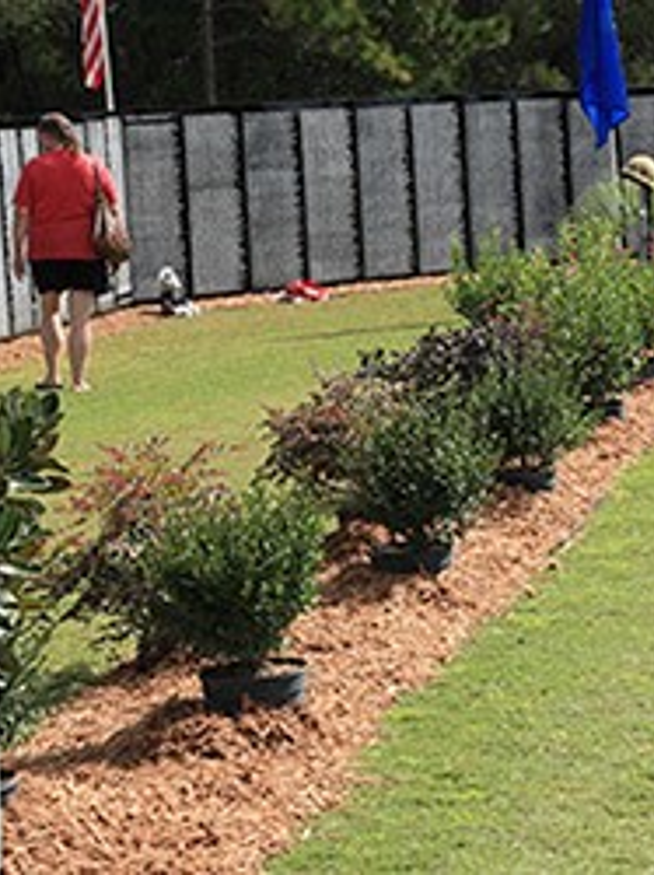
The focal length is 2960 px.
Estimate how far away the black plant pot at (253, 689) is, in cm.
890.6
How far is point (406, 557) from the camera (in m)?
11.086
